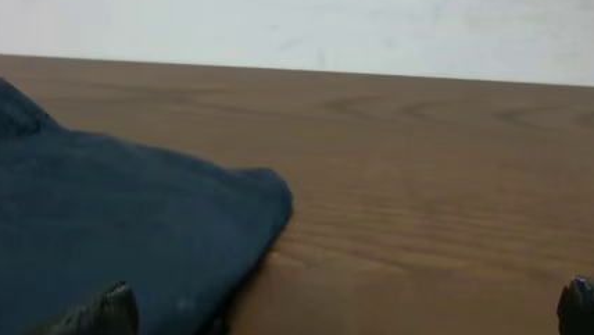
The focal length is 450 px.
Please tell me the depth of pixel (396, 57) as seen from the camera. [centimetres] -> 58.1 cm
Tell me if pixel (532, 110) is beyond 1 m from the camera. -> no
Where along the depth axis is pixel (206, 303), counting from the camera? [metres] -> 0.249 m
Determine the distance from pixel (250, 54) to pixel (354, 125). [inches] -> 8.1 in
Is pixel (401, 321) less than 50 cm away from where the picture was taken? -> yes
